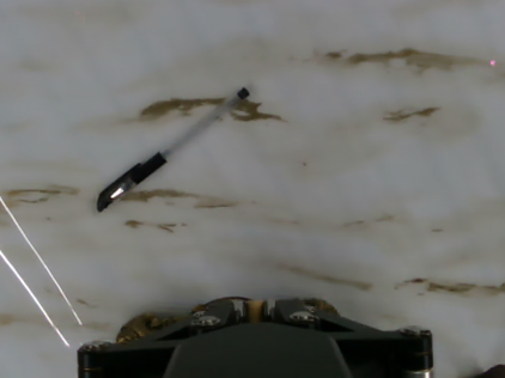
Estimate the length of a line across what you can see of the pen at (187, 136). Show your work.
Physical size ≈ 14.8 cm
Edges: (97, 204), (247, 91)
Size in the image = √((247 - 97)² + (204 - 91)²) = 188 px
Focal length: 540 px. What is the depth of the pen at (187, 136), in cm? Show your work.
Distance = focal length × physical size / size in the image = 540 × 14.8 / 188 = 42.5 cm
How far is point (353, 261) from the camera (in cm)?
45.8
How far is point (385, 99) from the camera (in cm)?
43.1
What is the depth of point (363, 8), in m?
0.41
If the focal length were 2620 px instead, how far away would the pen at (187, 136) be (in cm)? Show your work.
Distance = focal length × physical size / size in the image = 2620 × 14.8 / 188 = 206.3 cm
